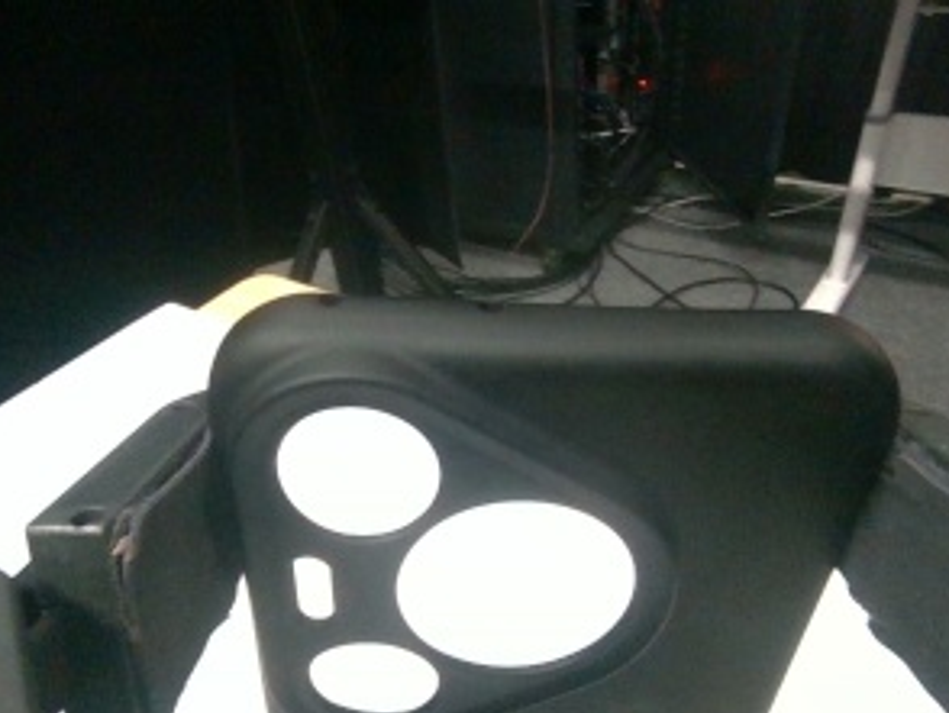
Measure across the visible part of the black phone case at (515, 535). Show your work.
Real size: about 7.2 cm
Opposite edges: (243, 535), (847, 535)
Size in the image = 847 - 243 = 604 px
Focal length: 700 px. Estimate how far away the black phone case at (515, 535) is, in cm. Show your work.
Distance = focal length * real size / size in the image = 700 * 7.2 / 604 = 8.3 cm
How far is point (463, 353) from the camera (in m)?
0.074
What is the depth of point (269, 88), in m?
1.438
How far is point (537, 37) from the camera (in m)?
1.343
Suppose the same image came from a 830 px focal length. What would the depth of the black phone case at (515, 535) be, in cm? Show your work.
Distance = focal length * real size / size in the image = 830 * 7.2 / 604 = 9.9 cm
